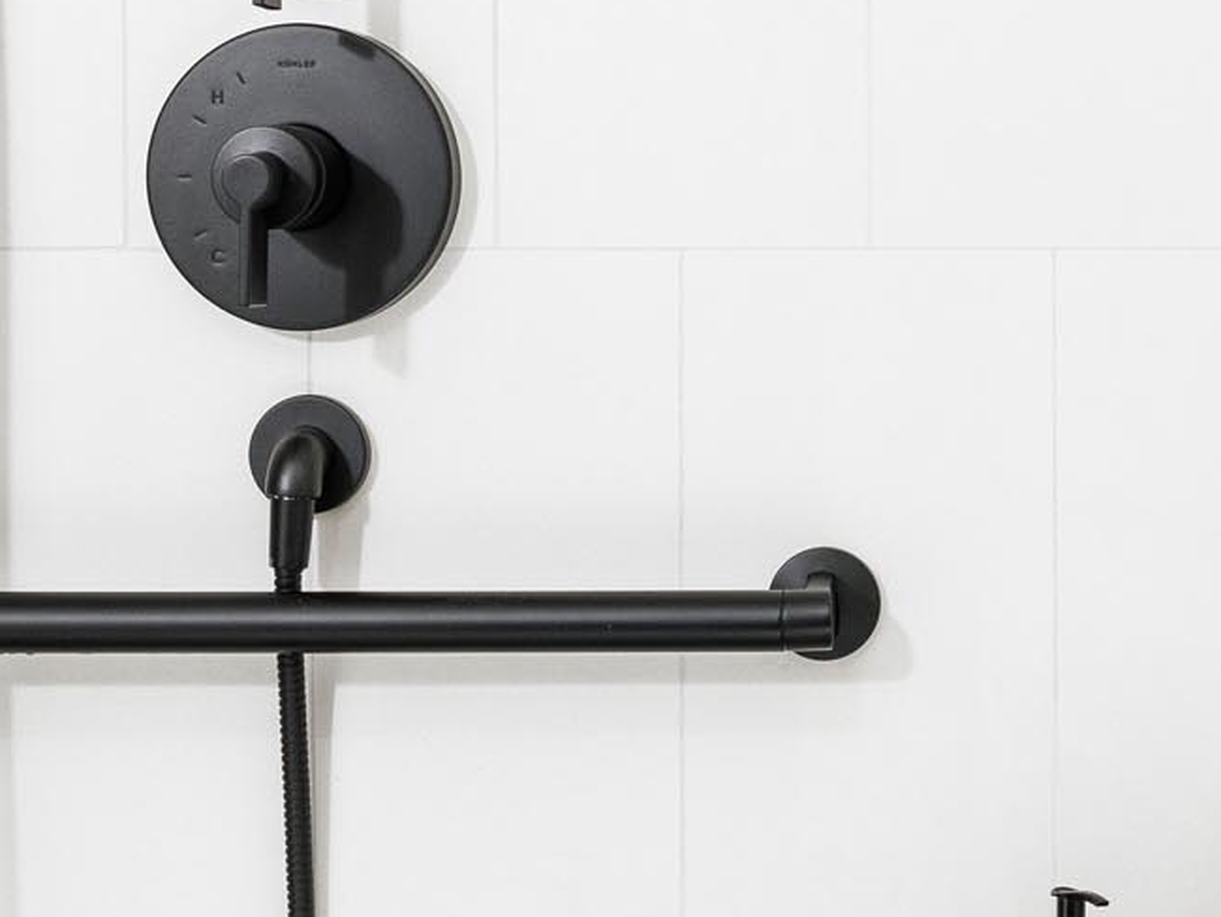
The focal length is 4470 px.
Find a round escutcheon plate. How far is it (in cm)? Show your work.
Location: (363, 162)
Edges: (185, 72), (421, 282)
Size in pixels = sqrt((421 - 185)**2 + (282 - 72)**2) = 316 px
Physical size ~ 14.2 cm
Distance = focal length * physical size / size in pixels = 4470 * 14.2 / 316 = 200.9 cm
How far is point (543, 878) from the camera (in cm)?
203.9
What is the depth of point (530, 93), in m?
2.025
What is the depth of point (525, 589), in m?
2.029
